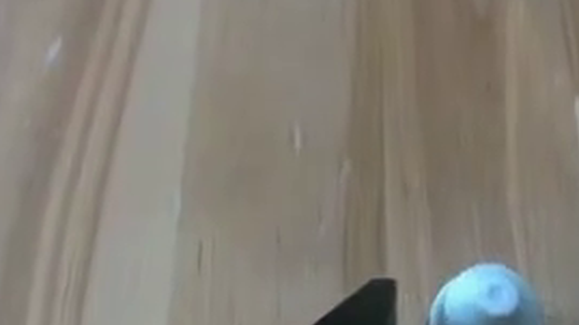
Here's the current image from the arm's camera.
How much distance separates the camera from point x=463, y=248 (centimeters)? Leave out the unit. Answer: 14.2
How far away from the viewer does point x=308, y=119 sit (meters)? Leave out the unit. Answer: 0.161
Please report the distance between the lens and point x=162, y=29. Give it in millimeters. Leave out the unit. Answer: 178
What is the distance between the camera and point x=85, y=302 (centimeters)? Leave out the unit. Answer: 15.2
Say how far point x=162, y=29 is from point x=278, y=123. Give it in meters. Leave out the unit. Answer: 0.039
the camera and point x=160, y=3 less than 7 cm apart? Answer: no
